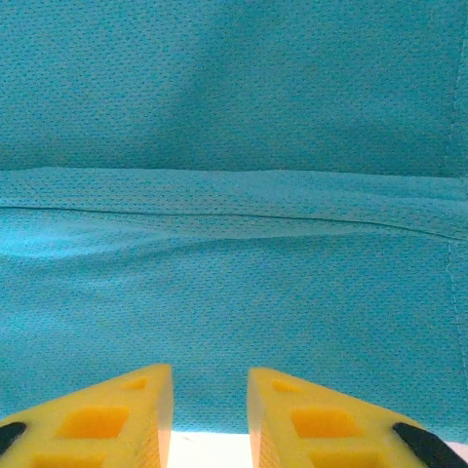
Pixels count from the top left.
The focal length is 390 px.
Quick one: fingertip distance to the teal cloth at (215, 189)? No need to be exact. Tell me briefly.
The Euclidean distance from the gripper fingertips to the teal cloth at (215, 189) is 0.05m.
